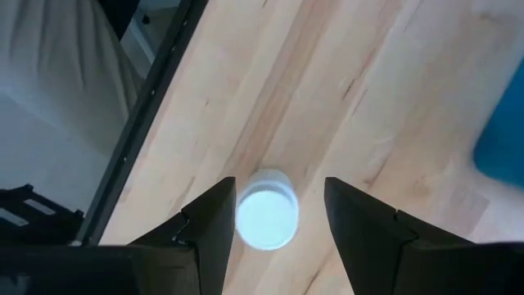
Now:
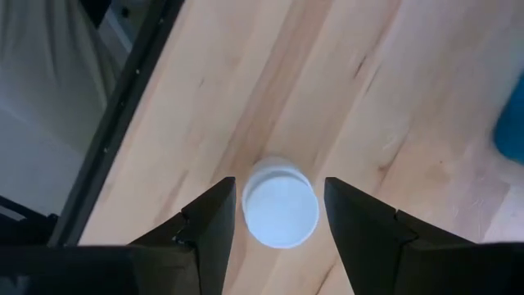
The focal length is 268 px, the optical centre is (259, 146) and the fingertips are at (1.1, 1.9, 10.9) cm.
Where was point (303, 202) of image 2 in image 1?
[285, 212]
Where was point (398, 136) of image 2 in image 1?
[383, 153]
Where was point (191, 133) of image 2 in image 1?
[197, 146]
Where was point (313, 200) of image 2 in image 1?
[294, 211]
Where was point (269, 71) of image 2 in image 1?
[266, 93]
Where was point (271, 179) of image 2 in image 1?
[259, 191]
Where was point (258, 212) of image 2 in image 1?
[248, 218]
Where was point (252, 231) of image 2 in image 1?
[242, 234]
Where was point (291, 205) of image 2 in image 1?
[276, 213]
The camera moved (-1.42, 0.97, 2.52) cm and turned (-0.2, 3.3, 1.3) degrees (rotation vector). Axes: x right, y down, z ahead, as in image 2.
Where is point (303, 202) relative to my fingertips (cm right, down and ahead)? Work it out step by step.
In image 1: (285, 212)
Lens distortion: small
Without the rotation = (285, 212) rotated by (0.2, -3.3, -1.3) degrees = (271, 210)
Parallax in x = 271 - 303 = -32 px
Pixels from centre = 271 - 259 = 12 px
Depth = (focal length × move right - pixels from centre × move ahead) / parallax = (268 × (-1.42) - 12 × 2.52) / (-32) = (-380.56 - 30.24) / (-32) = -410.8 / (-32) = 12.8 cm
Right of the camera = (x - centre x) × depth / focal length = (303 - 259) × 12.8 / 268 = 2.1 cm
Down from the camera = (y - centre y) × depth / focal length = (202 - 146) × 12.8 / 268 = 2.7 cm
From the fingertips = (right, down, depth) - fingertips = (2.1, 2.7, 12.8) - (1.1, 1.9, 10.9) = (1.0, 0.8, 1.9) cm
Between the fingers? maybe
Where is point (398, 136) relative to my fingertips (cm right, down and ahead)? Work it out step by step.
In image 1: (383, 153)
Lens distortion: small
Without the rotation = (383, 153) rotated by (0.2, -3.3, -1.3) degrees = (365, 149)
Parallax in x = 365 - 398 = -33 px
Pixels from centre = 365 - 259 = 106 px
Depth = (focal length × move right - pixels from centre × move ahead) / parallax = (268 × (-1.42) - 106 × 2.52) / (-33) = (-380.56 - 267.12) / (-33) = -647.68 / (-33) = 19.6 cm
Right of the camera = (x - centre x) × depth / focal length = (398 - 259) × 19.6 / 268 = 10.2 cm
Down from the camera = (y - centre y) × depth / focal length = (136 - 146) × 19.6 / 268 = -0.7 cm
From the fingertips = (right, down, depth) - fingertips = (10.2, -0.7, 19.6) - (1.1, 1.9, 10.9) = (9.1, -2.6, 8.7) cm
Between the fingers? no
